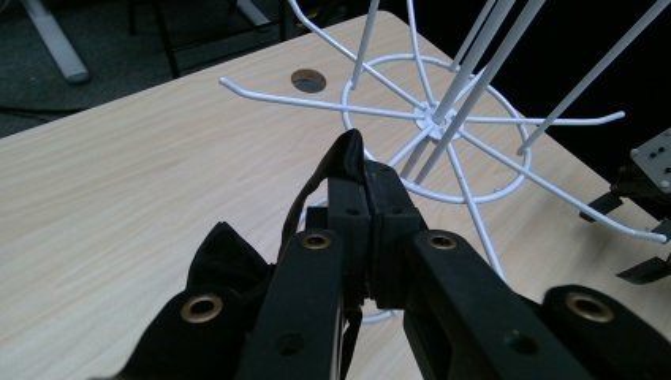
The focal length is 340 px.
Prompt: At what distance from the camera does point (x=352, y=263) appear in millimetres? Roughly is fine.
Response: 88 millimeters

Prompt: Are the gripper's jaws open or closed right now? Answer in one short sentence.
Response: The jaws look closed, or very nearly so.

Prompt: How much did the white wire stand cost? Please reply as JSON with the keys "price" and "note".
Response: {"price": null, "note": "The photo doesn't show what the stand cost, so I can't tell."}

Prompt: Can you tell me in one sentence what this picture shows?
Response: A black robotic gripper reaches over a light wood-look table toward a white wire stand with spokes radiating from its center, with part of another mechanical device at the right edge.

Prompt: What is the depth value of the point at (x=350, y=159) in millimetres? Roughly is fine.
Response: 121 millimeters

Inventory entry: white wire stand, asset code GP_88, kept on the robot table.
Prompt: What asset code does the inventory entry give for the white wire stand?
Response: Asset code GP_88

